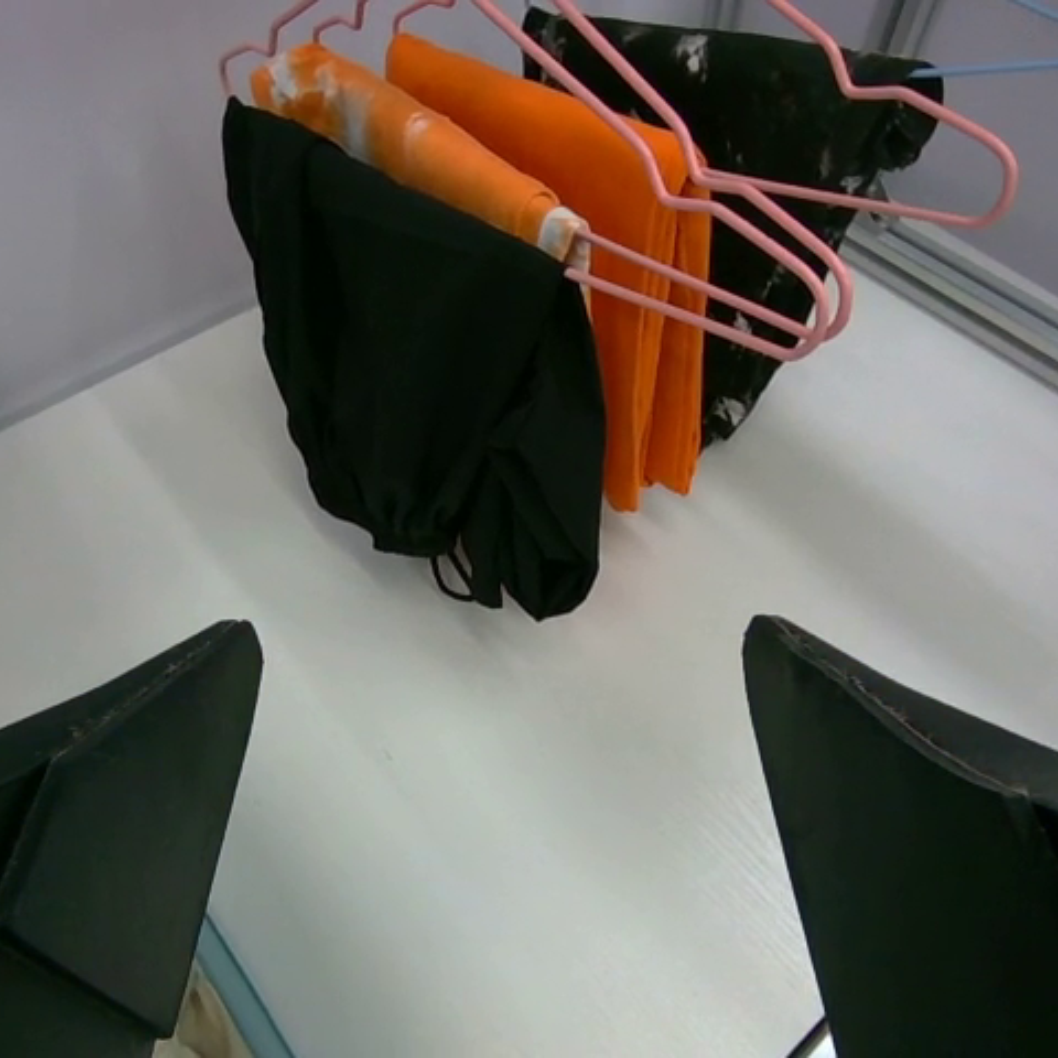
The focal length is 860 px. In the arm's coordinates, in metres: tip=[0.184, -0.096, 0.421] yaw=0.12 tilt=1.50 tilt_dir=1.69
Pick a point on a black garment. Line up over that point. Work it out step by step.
Black garment: at (428, 340)
Spot straight below the gripper: (508, 990)
Error right in the picture ≈ -0.037 m
Error up in the picture ≈ 0.247 m
Picture right, in the arm's axes = (cos(yaw), sin(yaw)) = (cos(0.12), sin(0.12)) = (0.993, 0.120)
Picture up, in the arm's axes = (-sin(yaw), cos(yaw)) = (-0.120, 0.993)
Move = error right · picture right + error up · picture up = -0.037 · (0.993, 0.120) + 0.247 · (-0.120, 0.993) = (-0.066, 0.241) m
New position = tip + move = (0.184, -0.096) + (-0.066, 0.241) = (0.118, 0.145) m
Length of the move = √((-0.066)² + 0.241²) = 0.250 m
Lined up before moving (within 0.02 m)? 0.250 ≥ 0.02, so no
